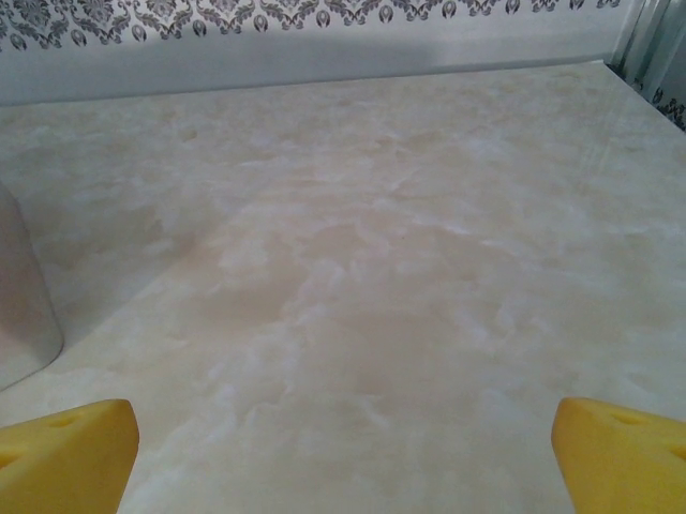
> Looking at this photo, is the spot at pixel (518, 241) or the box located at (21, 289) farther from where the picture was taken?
It would be the spot at pixel (518, 241).
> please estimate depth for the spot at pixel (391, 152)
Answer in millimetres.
Roughly 306 millimetres.
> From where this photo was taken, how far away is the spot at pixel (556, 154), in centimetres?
It's roughly 29.2 centimetres from the lens.
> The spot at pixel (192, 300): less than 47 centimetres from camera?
yep
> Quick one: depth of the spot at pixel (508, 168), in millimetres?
That's 284 millimetres.
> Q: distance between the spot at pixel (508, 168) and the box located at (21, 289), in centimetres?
Straight line: 28.6 centimetres.
